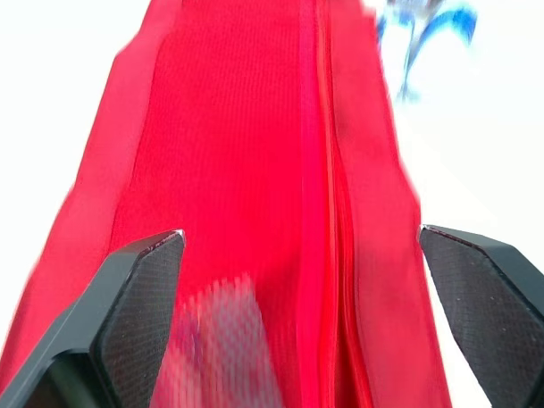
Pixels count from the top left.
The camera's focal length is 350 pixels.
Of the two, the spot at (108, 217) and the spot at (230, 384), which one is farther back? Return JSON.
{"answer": "spot at (108, 217)"}

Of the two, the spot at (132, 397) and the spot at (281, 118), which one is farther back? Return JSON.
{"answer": "spot at (281, 118)"}

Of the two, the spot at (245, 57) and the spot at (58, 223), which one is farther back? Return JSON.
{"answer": "spot at (245, 57)"}

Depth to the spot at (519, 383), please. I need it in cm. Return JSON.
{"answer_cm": 6.2}

